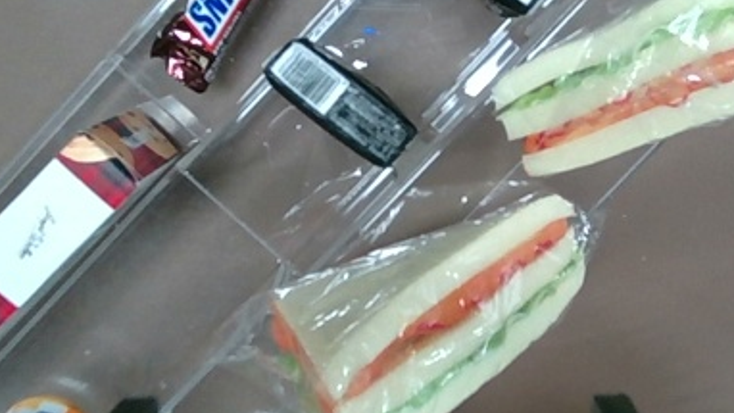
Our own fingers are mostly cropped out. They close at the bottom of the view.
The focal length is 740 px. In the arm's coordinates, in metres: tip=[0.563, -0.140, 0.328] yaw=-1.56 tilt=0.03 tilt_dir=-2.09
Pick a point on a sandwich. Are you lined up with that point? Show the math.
Sandwich: at (392, 335)
Where the gripper would land: (405, 158)
Gap right in the picture ≈ -0.001 m
Gap up in the picture ≈ -0.025 m
Picture right, in the arm's axes = (cos(yaw), sin(yaw)) = (cos(-1.56), sin(-1.56)) = (0.011, -1.000)
Picture up, in the arm's axes = (-sin(yaw), cos(yaw)) = (1.000, 0.011)
Move = gap right · picture right + gap up · picture up = -0.001 · (0.011, -1.000) + (-0.025) · (1.000, 0.011) = (-0.025, 0.001) m
New position = tip + move = (0.563, -0.140) + (-0.025, 0.001) = (0.538, -0.139) m
Distance to move = √((-0.025)² + 0.001²) = 0.025 m
Lined up (within 0.02 m)? 0.025 ≥ 0.02, so no
